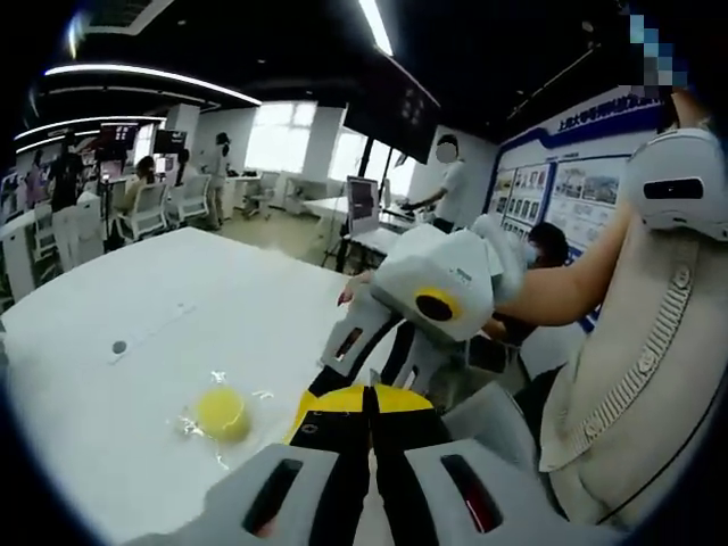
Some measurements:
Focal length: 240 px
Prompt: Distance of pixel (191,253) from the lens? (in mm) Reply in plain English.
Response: Along the camera's viewing axis, pixel (191,253) is 739 mm out.

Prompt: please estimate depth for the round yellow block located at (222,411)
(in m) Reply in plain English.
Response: In this image, the depth of the round yellow block located at (222,411) is roughly 0.253 m.

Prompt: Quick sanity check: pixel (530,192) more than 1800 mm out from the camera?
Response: yes

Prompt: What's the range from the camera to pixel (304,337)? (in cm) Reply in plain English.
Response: The distance between the lens and pixel (304,337) is 51.8 cm.

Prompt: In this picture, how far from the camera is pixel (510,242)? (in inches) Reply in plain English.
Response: The camera is separated from pixel (510,242) by 5.3 in.

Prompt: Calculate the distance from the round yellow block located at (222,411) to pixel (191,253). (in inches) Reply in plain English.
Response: The round yellow block located at (222,411) and pixel (191,253) are 28.6 in apart.

